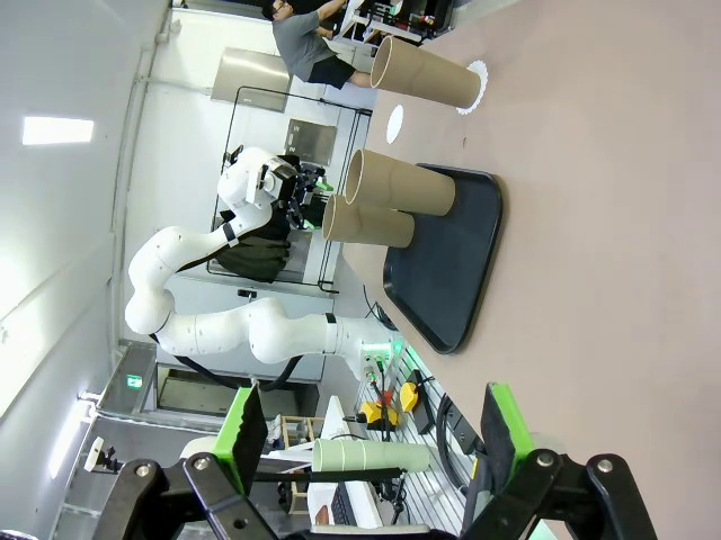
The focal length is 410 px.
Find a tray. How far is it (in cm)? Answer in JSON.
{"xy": [434, 278], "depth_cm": 65.4}
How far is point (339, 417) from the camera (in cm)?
131.9
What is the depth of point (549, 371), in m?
0.383
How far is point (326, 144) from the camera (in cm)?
420.3
